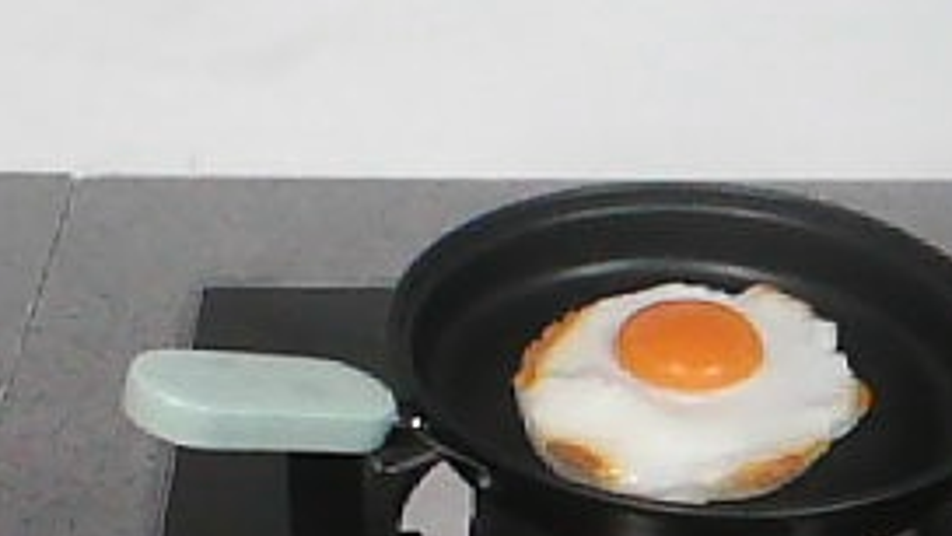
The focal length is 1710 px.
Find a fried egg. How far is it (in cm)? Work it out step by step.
Location: (670, 390)
Edges: (516, 394), (866, 394)
Apparent size = 866 − 516 = 350 px
Real size ≈ 9.2 cm
Depth = focal length × real size / apparent size = 1710 × 9.2 / 350 = 44.9 cm
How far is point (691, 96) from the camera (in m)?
0.699
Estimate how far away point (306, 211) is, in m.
0.695
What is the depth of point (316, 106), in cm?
69.7
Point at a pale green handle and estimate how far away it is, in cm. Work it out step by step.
Location: (197, 397)
Edges: (124, 398), (393, 405)
Apparent size = √((393 − 124)² + (405 − 398)²) = 269 px
Real size ≈ 6.1 cm
Depth = focal length × real size / apparent size = 1710 × 6.1 / 269 = 38.8 cm
